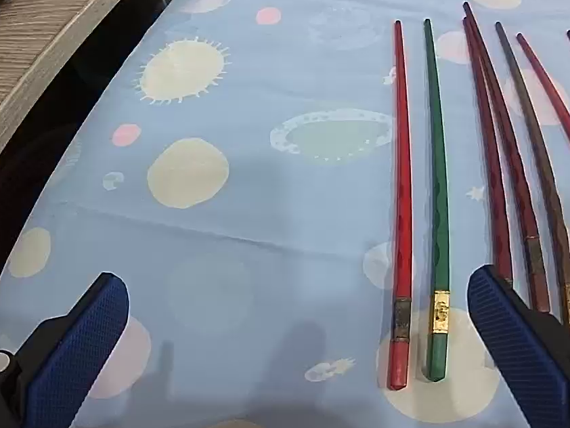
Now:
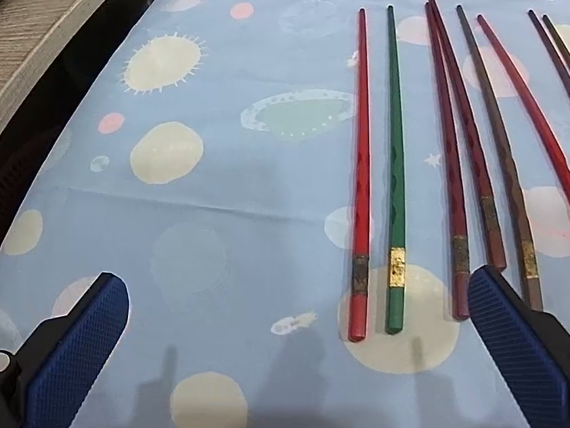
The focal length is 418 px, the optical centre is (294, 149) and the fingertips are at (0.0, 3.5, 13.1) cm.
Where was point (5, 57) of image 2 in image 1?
[12, 59]
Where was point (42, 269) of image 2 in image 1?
[49, 290]
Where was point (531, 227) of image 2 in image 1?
out of view
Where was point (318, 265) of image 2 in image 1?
[354, 306]
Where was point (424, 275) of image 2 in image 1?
[467, 319]
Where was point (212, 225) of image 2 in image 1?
[238, 258]
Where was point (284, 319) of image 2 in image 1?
[319, 365]
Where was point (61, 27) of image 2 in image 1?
[73, 27]
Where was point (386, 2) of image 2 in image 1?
[422, 14]
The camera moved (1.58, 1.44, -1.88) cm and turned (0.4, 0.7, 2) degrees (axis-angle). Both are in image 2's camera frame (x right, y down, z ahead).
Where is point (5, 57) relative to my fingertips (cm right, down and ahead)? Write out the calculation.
Same point in image 1: (12, 59)
Lens distortion: too large to triangulate
Estimated depth ≈ 23.6 cm
Right of the camera ≈ -20.3 cm
Down from the camera ≈ -6.5 cm
From the fingertips = (right, down, depth) - fingertips = (-20.3, -6.5, 23.6) - (0.0, 3.5, 13.1) = (-20.3, -10.0, 10.5) cm
If I closed now, would that point be between the fingertips? no
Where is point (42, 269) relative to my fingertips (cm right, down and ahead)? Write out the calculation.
Same point in image 1: (49, 290)
Lens distortion: too large to triangulate
Estimated depth ≈ 20.2 cm
Right of the camera ≈ -14.6 cm
Down from the camera ≈ 6.9 cm
From the fingertips = (right, down, depth) - fingertips = (-14.6, 6.9, 20.2) - (0.0, 3.5, 13.1) = (-14.6, 3.4, 7.1) cm
If I closed now, would that point be between the fingertips? no
